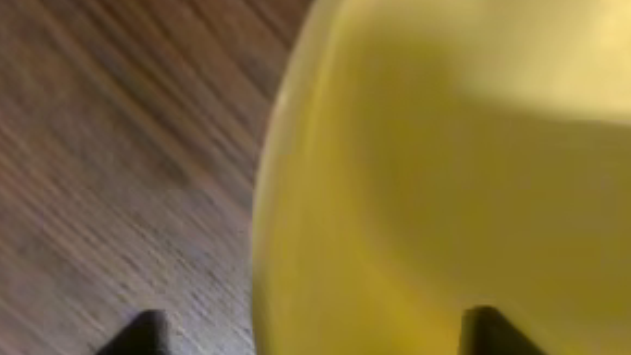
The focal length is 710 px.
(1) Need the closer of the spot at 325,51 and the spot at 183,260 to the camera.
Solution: The spot at 325,51
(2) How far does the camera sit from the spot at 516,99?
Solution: 100mm
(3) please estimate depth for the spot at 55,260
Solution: 115mm
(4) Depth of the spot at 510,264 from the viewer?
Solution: 110mm
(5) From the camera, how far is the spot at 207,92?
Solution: 105mm
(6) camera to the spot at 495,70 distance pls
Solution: 98mm
